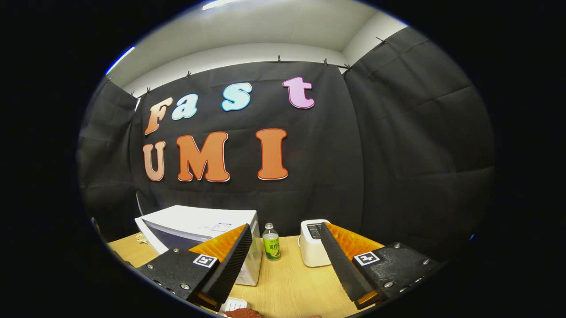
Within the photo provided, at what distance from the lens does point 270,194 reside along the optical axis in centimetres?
73.9

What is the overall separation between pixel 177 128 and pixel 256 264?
950 millimetres

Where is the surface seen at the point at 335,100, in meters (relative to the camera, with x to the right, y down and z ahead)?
(0.347, -0.472, 0.828)

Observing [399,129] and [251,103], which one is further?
[251,103]

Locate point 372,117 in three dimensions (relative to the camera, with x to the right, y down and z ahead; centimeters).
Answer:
(56.6, -32.5, 73.4)

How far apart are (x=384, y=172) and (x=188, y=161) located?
1155 mm

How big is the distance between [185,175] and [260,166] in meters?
0.47

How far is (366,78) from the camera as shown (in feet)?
2.38

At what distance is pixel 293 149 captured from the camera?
2.527 ft

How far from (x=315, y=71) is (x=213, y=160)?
1.01 meters

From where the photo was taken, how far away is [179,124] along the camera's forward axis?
710 mm

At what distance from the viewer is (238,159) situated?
2.432ft

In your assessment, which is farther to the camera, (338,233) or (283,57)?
(283,57)

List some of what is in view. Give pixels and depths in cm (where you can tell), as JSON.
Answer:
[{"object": "pale wooden counter", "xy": [287, 287]}, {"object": "boxy white microwave oven", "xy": [199, 229], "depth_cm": 30.9}, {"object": "rounded cream toaster", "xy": [314, 243], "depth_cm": 37.0}, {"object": "green label", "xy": [271, 242], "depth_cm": 45.1}]

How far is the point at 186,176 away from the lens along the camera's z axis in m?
0.70

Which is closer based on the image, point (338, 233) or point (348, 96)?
point (338, 233)

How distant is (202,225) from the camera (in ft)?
1.15

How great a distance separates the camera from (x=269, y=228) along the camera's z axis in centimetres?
48.8
